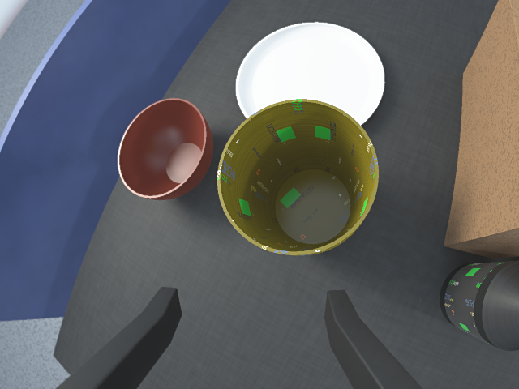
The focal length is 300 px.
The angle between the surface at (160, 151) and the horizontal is 43 degrees.
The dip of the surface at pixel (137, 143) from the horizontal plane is 74 degrees.
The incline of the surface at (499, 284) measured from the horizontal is 56 degrees.
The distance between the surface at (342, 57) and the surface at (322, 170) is 13.8 cm.
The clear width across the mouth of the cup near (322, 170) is 9.6 cm.
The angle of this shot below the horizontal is 70 degrees.
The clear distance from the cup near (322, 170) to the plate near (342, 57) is 1.8 cm.
